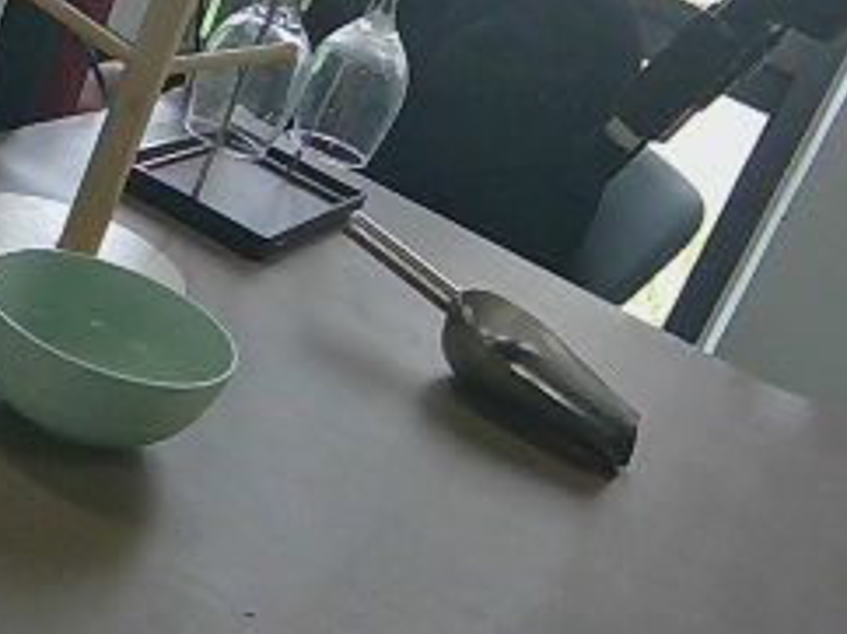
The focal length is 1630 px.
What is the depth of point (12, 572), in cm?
66.6
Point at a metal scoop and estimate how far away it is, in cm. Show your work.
Location: (505, 352)
Edge pixels: (347, 228), (629, 453)
Apparent span = √((629 − 347)² + (453 − 228)²) = 361 px
Physical span ≈ 23.4 cm
Depth = focal length × physical span / apparent span = 1630 × 23.4 / 361 = 105.7 cm
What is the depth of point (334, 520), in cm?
81.3
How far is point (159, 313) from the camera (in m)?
0.848
